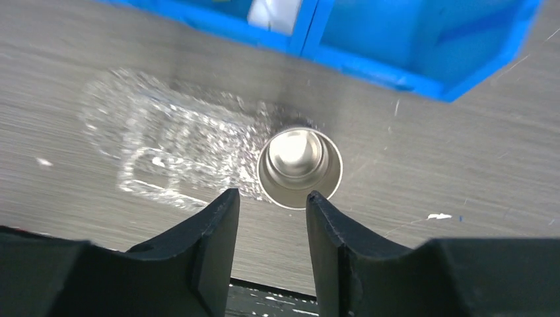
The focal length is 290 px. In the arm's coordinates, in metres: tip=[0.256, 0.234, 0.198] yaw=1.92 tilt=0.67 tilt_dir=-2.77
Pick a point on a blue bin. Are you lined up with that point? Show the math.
Blue bin: at (424, 47)
Spot straight below the gripper: (276, 144)
Gap right in the image ≈ 0.162 m
Gap up in the image ≈ 0.108 m
Image right, in the arm's axes = (cos(yaw), sin(yaw)) = (cos(1.92), sin(1.92)) = (-0.342, 0.940)
Image up, in the arm's axes = (-sin(yaw), cos(yaw)) = (-0.940, -0.342)
Move = gap right × image right + gap up × image up = 0.162 × (-0.342, 0.940) + 0.108 × (-0.940, -0.342) = (-0.157, 0.115) m
Target = tip + move = (0.256, 0.234) + (-0.157, 0.115) = (0.099, 0.349) m
Length of the move = √((-0.157)² + 0.115²) = 0.195 m
Lined up (within 0.02 m)? 0.195 ≥ 0.02, so no
